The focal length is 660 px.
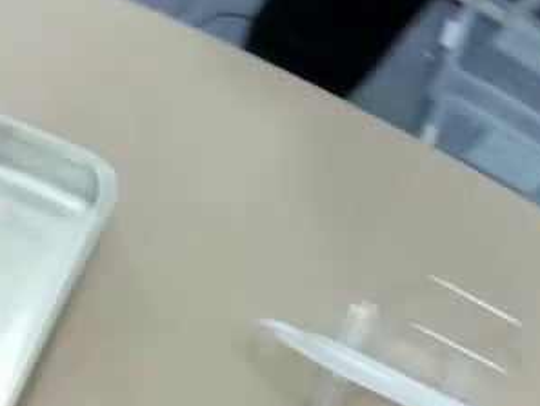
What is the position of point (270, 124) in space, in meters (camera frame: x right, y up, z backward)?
(0.000, 0.063, -0.528)

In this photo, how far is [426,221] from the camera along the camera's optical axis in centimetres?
53.6

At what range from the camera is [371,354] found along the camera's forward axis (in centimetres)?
46.7

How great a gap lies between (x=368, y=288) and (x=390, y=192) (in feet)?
0.297

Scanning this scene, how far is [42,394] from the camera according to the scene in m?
0.387

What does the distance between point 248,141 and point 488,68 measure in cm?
166.4

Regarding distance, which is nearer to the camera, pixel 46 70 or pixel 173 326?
pixel 173 326

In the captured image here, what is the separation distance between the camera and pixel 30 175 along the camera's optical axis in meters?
0.449

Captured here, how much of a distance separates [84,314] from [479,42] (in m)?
1.871

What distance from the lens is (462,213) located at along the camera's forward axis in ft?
1.812

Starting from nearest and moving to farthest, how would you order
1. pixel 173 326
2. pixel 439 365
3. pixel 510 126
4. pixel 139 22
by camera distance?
pixel 173 326
pixel 439 365
pixel 139 22
pixel 510 126

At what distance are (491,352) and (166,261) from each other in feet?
0.878

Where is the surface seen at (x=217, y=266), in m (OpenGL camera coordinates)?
(-0.037, -0.044, -0.461)

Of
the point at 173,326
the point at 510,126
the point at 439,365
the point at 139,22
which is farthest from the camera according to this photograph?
the point at 510,126

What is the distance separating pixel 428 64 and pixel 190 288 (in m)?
1.667

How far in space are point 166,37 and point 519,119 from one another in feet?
5.388

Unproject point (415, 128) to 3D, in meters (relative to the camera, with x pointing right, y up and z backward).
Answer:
(0.398, 0.212, -1.794)

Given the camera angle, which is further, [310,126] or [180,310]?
[310,126]

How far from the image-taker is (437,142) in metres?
1.740

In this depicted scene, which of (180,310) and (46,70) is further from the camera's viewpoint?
(46,70)

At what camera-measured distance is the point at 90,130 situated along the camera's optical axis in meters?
0.479

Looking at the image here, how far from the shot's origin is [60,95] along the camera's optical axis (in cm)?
48.5

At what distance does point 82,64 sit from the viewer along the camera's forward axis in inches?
19.73
